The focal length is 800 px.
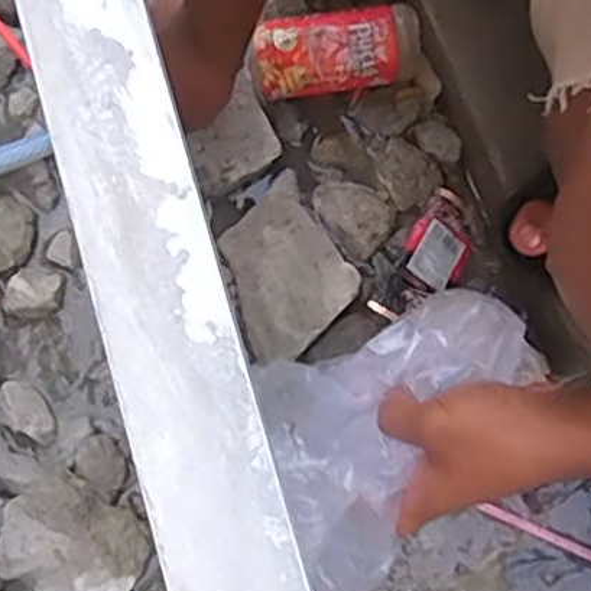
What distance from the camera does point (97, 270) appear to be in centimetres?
31.1

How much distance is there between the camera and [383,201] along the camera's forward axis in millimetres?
601

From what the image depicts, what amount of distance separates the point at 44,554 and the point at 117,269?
0.28 metres

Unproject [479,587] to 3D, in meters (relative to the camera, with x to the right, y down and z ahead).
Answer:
(0.131, 0.208, 0.580)

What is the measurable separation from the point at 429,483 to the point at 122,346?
7.78 inches

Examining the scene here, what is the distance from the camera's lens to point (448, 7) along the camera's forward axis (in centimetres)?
56.0

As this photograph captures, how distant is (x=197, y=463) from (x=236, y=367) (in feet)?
0.12

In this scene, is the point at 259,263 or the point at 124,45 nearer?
the point at 124,45

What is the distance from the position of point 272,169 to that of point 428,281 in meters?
0.14

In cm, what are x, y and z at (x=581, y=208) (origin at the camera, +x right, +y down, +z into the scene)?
(7.3, -2.2, 20.4)

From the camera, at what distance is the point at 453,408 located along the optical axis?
41.5 cm

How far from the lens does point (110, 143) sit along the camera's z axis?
319mm

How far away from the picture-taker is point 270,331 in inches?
21.88

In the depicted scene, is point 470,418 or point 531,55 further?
point 531,55

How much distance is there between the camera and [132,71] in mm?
322

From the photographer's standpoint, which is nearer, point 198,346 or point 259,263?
point 198,346

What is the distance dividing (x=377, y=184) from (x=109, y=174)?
0.32 meters

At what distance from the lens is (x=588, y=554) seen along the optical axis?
0.59m

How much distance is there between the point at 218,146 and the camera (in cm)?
57.4

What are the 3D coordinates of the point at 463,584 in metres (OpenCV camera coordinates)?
(0.119, 0.205, 0.578)

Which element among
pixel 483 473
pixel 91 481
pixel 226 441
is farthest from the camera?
pixel 91 481

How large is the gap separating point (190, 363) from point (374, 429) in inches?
6.57

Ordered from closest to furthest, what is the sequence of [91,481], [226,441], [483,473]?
[226,441] → [483,473] → [91,481]
